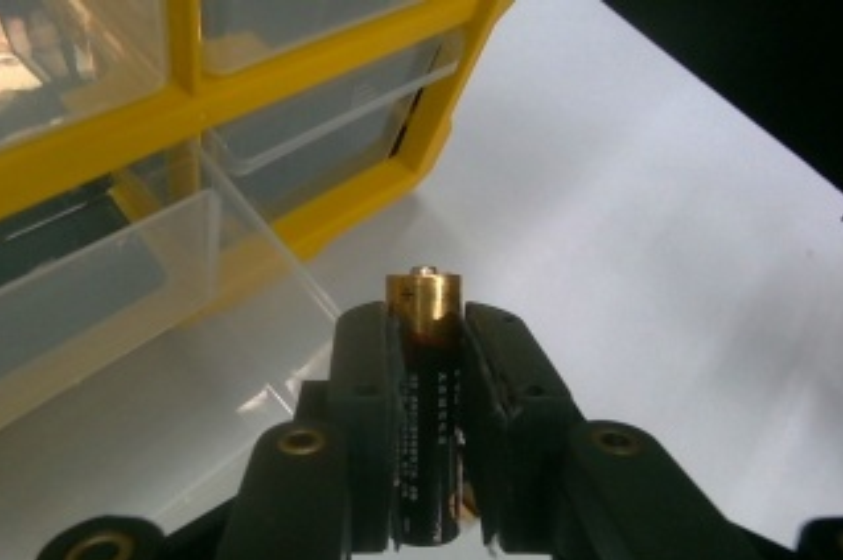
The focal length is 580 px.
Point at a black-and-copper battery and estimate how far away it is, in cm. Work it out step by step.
Location: (421, 294)
Edge pixels: (424, 268), (424, 545)
Apparent size = 545 - 268 = 277 px
Actual size: about 4.4 cm
Distance = focal length * actual size / apparent size = 580 * 4.4 / 277 = 9.2 cm
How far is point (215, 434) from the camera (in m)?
0.23
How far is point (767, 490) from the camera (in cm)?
29.0
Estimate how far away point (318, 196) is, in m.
0.27
